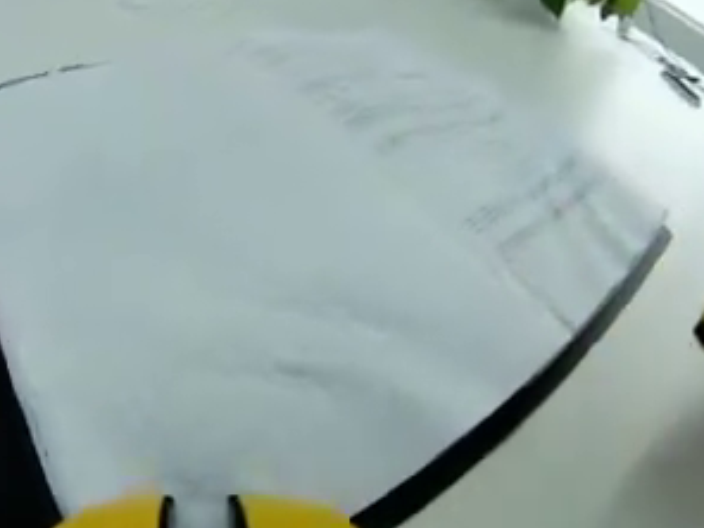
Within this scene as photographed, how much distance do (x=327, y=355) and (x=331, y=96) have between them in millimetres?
185

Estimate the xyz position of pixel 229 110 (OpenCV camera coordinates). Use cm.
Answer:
(-6.4, -8.4, 25.8)

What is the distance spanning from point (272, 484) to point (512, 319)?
11.3 cm

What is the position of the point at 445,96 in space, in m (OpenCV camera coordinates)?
(0.071, -0.115, 0.338)

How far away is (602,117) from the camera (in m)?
0.456

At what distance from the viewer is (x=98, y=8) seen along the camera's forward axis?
1.252 ft

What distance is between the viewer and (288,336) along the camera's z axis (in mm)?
163

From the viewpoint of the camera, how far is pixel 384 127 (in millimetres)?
278

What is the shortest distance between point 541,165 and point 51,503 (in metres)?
0.302

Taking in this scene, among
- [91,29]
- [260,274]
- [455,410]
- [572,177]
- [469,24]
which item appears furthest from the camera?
[469,24]

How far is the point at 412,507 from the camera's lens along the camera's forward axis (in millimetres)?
138

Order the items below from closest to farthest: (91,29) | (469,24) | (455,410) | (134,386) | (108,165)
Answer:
(134,386)
(455,410)
(108,165)
(91,29)
(469,24)

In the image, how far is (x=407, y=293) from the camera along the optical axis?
0.189 m

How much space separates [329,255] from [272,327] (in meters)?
0.042

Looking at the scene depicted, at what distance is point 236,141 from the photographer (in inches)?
9.34

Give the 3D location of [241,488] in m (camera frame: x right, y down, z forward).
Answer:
(-0.027, 0.061, 0.124)

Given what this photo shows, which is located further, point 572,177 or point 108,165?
point 572,177

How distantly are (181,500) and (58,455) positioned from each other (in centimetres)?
3.8

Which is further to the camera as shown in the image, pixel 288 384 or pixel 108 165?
pixel 108 165

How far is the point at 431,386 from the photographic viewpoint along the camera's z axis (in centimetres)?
16.3

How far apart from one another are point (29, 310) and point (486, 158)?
0.808ft

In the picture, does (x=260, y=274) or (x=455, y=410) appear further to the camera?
(x=260, y=274)

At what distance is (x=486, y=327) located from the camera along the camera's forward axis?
0.186 metres
